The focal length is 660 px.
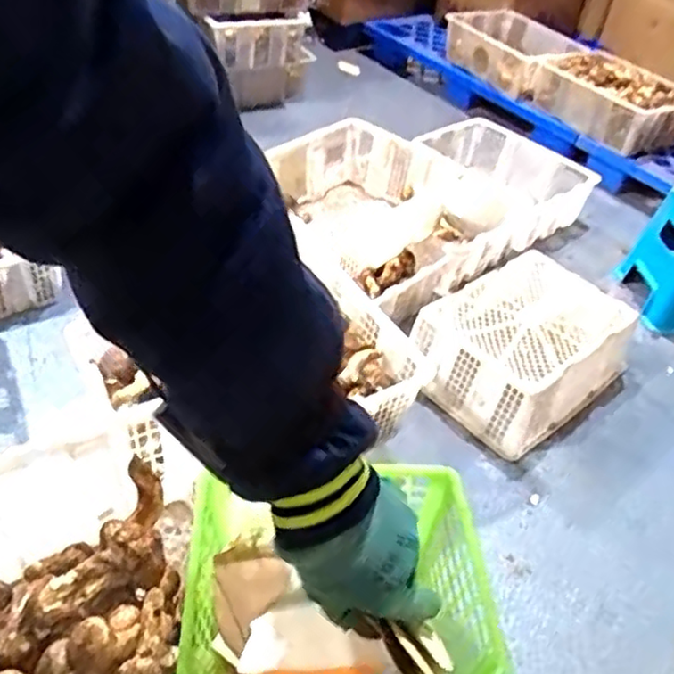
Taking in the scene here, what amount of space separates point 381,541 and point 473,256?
1266mm

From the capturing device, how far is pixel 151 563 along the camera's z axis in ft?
2.123

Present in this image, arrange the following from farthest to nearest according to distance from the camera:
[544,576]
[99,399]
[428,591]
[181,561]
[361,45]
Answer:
1. [361,45]
2. [99,399]
3. [544,576]
4. [181,561]
5. [428,591]

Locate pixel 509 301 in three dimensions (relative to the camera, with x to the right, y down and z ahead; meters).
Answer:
(0.363, -0.074, 1.380)

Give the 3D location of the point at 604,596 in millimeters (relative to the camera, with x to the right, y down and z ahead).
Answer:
(444, 432, 1090)

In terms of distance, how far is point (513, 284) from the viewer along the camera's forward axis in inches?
56.17

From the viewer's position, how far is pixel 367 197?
1619 mm

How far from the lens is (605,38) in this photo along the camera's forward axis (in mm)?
2412

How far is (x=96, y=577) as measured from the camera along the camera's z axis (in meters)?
0.632

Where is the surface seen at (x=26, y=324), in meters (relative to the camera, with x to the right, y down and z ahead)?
(-0.669, -0.026, 1.412)

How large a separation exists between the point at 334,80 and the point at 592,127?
110.6 cm

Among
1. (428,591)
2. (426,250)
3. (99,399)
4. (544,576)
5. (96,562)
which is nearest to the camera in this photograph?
(428,591)

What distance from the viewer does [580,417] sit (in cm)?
138.1

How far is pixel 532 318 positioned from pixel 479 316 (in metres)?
0.108

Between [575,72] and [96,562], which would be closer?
[96,562]

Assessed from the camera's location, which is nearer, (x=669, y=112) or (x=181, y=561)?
(x=181, y=561)

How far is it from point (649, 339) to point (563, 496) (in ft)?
1.724

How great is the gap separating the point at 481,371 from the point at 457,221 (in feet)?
2.211

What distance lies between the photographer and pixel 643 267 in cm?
165.9

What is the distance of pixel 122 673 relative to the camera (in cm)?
56.9

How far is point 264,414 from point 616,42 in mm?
2500

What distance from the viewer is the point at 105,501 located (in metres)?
0.718

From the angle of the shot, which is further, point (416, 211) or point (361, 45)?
point (361, 45)
